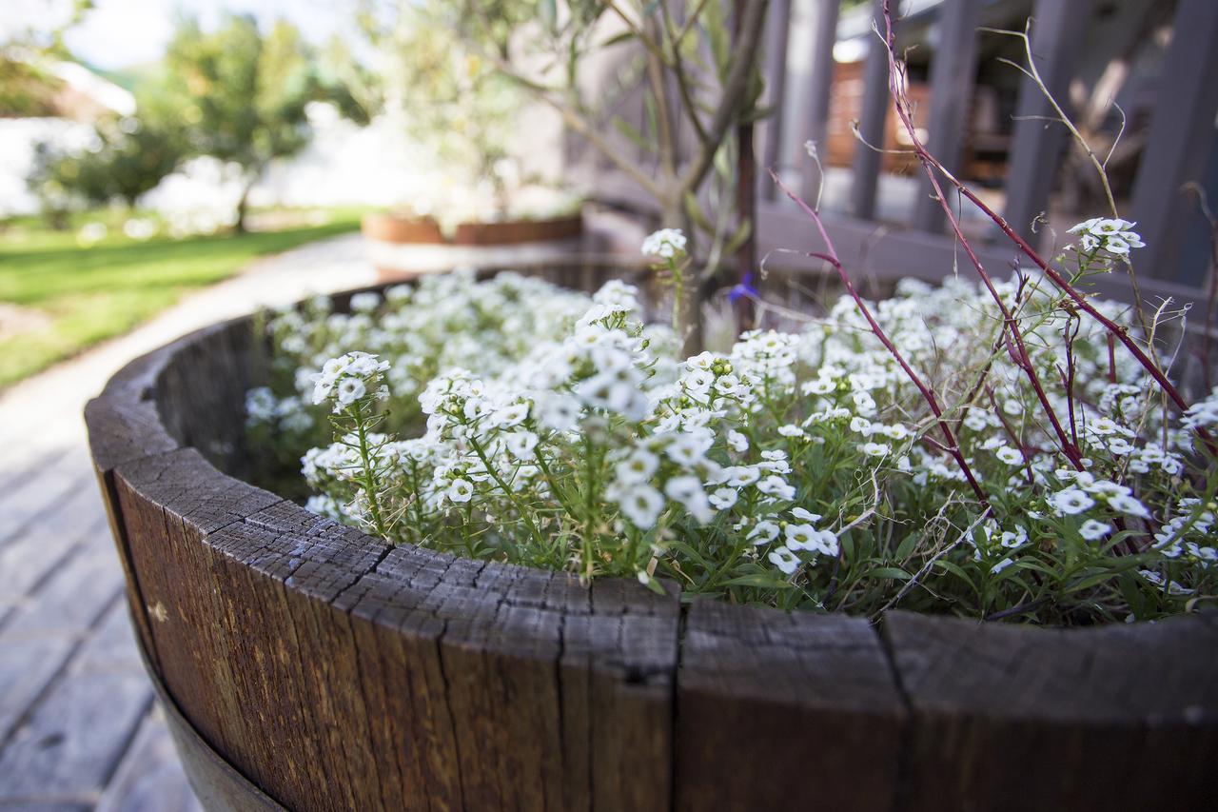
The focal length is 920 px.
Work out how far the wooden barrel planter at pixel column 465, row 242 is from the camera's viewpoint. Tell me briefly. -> Approximately 2.95 m.
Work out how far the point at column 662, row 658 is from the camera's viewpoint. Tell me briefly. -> Approximately 0.83 m.
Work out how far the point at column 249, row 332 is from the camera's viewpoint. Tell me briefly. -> Approximately 1.78 m.
